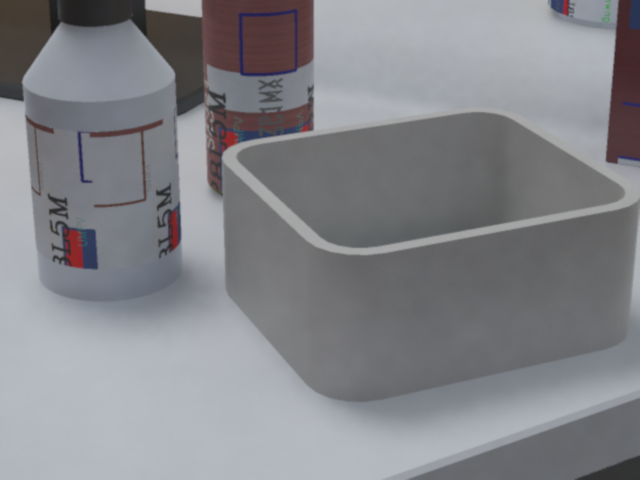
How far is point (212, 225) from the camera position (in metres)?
0.729

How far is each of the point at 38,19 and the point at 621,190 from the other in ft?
1.683

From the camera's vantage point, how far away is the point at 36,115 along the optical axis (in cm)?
63.3

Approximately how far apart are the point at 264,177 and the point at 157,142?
5.1 cm

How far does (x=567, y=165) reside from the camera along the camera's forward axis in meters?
0.649

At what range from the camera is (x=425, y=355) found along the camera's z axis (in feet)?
1.905

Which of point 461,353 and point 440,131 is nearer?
point 461,353

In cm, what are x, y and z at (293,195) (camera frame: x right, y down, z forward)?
(-1.1, -1.9, 67.3)

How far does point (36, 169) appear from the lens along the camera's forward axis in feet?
2.117

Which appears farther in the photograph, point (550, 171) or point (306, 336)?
point (550, 171)

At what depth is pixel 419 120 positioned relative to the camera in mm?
685

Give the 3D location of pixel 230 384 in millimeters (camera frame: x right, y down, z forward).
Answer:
(-34, 55, 591)

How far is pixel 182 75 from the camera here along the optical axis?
903 mm

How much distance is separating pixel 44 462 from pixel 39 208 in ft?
0.478

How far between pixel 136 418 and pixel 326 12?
0.545m

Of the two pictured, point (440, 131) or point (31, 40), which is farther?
point (31, 40)

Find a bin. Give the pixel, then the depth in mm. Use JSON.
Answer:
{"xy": [435, 283], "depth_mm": 570}

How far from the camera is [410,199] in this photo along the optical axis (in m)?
0.699
